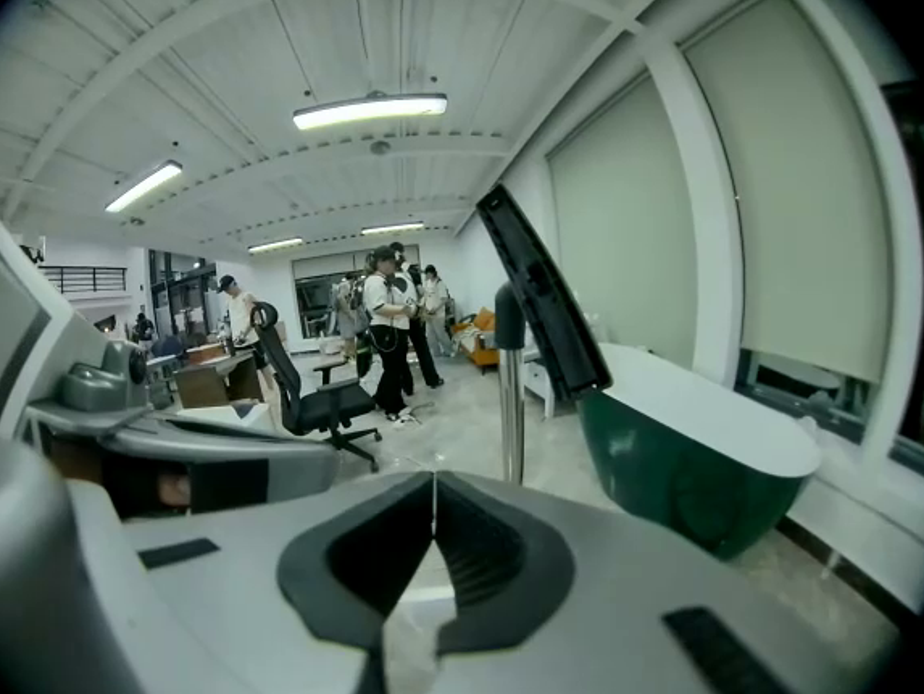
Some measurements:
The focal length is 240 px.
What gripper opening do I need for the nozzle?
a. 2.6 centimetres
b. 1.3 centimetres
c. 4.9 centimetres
c
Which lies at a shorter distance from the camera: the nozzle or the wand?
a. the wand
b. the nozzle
b
